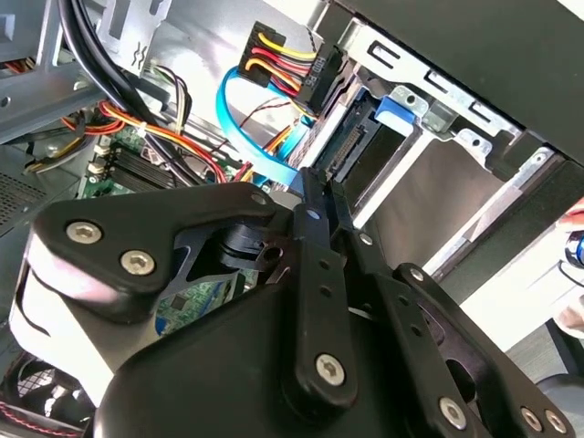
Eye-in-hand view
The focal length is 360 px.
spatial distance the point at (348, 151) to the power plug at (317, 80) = 4.7 cm
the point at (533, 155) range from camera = 14.8 cm
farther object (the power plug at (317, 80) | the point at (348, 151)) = The point at (348, 151)
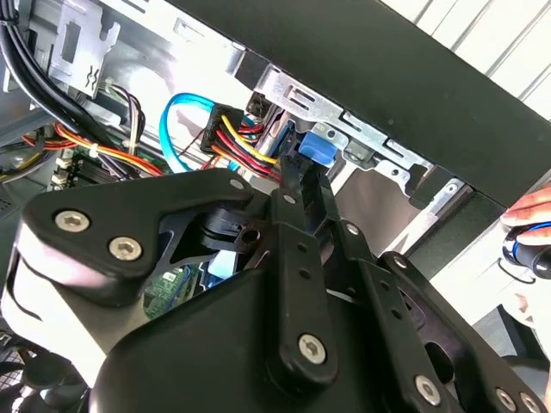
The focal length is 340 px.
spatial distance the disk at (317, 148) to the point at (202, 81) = 18.4 cm
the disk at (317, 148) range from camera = 15.3 cm
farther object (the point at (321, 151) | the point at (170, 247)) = The point at (321, 151)
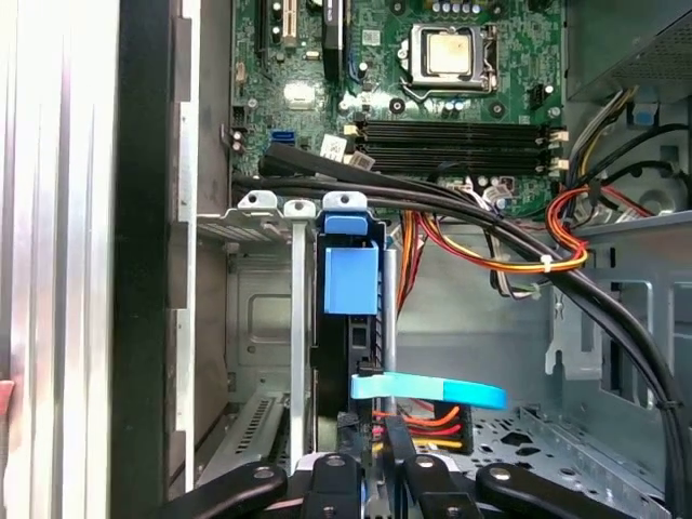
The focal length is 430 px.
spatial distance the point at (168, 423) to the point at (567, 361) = 23.9 cm
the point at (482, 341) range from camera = 33.1 cm
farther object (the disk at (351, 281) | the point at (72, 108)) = The point at (72, 108)
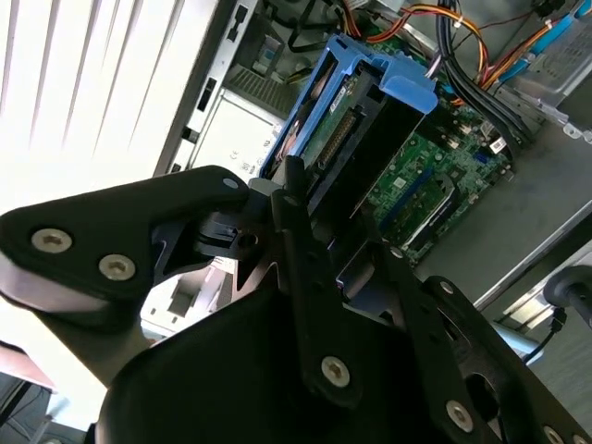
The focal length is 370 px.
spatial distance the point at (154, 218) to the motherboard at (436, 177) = 40.6 cm
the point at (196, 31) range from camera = 40.4 cm
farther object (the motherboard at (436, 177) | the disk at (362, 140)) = The motherboard
